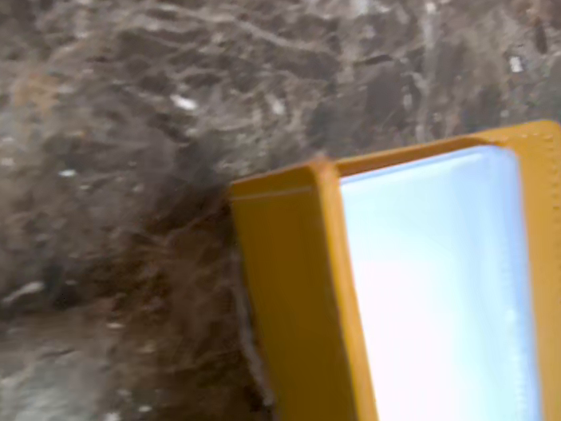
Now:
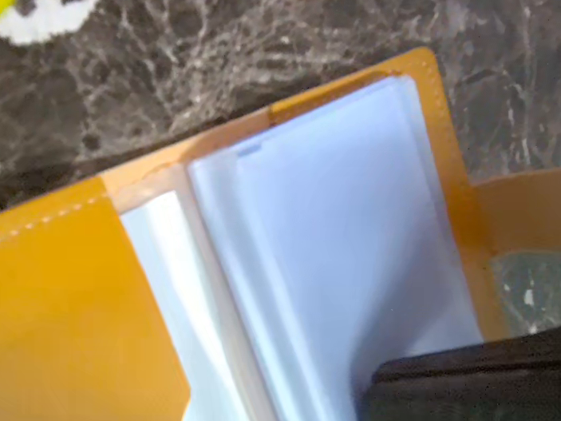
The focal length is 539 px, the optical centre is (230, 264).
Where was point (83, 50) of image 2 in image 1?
out of view
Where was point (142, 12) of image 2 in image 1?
out of view
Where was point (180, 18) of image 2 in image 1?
out of view
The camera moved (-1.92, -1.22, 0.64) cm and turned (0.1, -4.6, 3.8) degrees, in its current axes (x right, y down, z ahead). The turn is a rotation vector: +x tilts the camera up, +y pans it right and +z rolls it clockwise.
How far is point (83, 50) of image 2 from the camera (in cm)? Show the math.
Match in image 1: out of view, so can't triangulate
Depth ≈ 10.1 cm
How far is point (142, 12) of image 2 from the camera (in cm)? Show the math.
Match in image 1: out of view, so can't triangulate
Depth ≈ 10.8 cm
